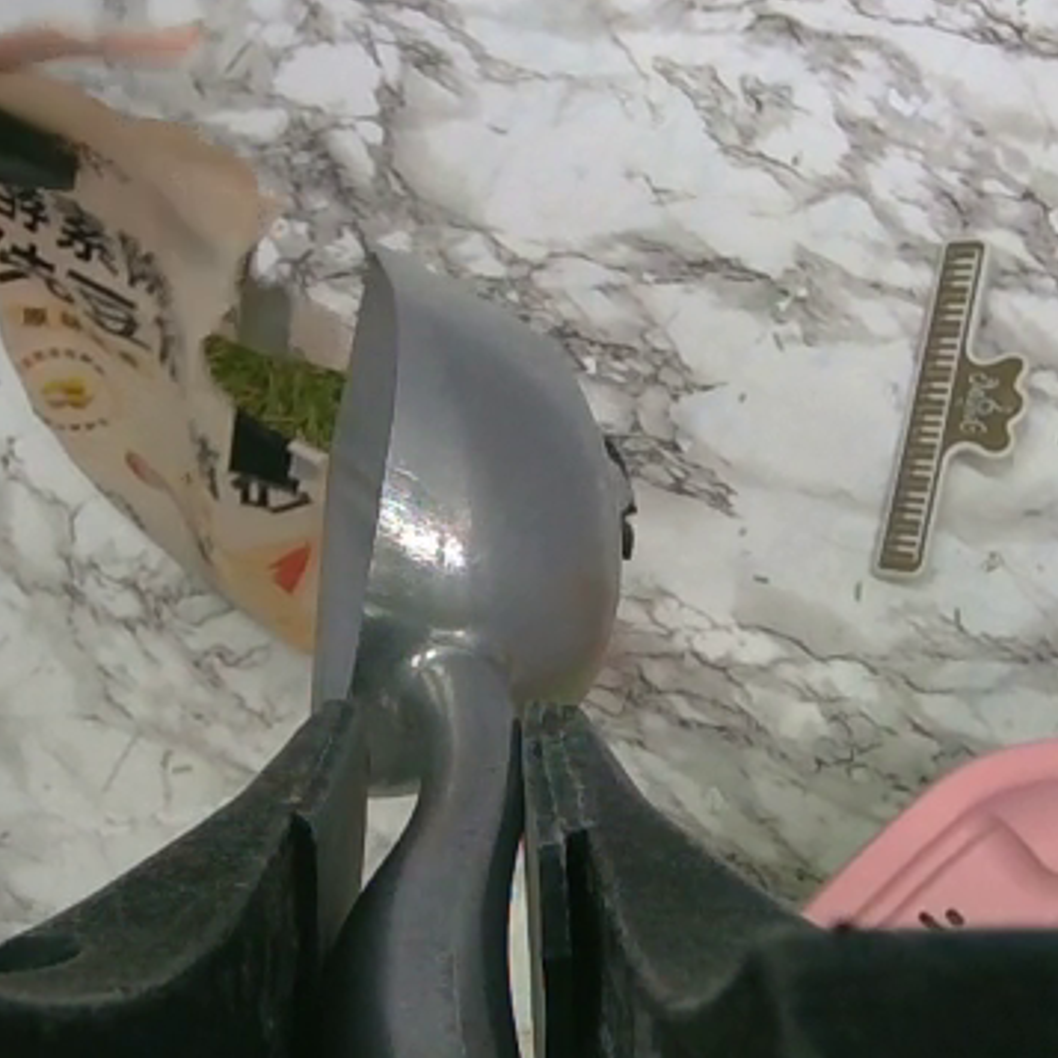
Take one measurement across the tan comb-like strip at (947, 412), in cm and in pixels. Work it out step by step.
Real span ~ 4.1 cm
Edges: (910, 404), (1014, 427)
Span in the image = sqrt((1014 - 910)**2 + (427 - 404)**2) = 107 px
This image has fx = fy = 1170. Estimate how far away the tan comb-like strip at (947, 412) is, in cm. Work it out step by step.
Distance = focal length * real span / span in the image = 1170 * 4.1 / 107 = 44.8 cm
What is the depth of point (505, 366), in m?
0.174
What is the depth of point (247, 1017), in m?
0.073
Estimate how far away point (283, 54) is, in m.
0.576
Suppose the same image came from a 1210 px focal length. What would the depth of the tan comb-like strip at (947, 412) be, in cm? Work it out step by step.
Distance = focal length * real span / span in the image = 1210 * 4.1 / 107 = 46.4 cm
